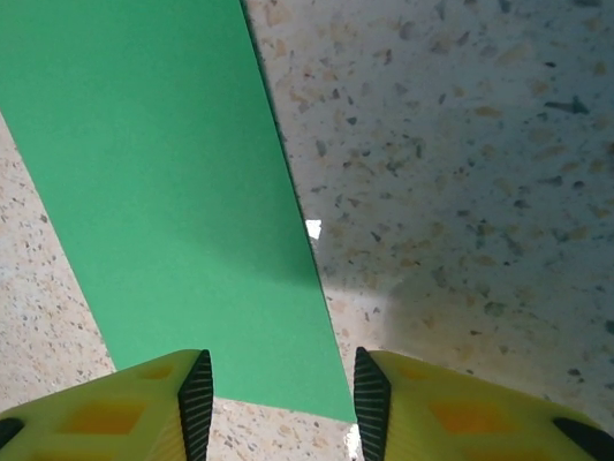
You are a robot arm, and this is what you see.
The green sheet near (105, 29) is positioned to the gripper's left.
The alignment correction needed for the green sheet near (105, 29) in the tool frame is 4.4 cm to the left and 6.2 cm up.
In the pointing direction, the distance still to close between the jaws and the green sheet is 4.9 cm.
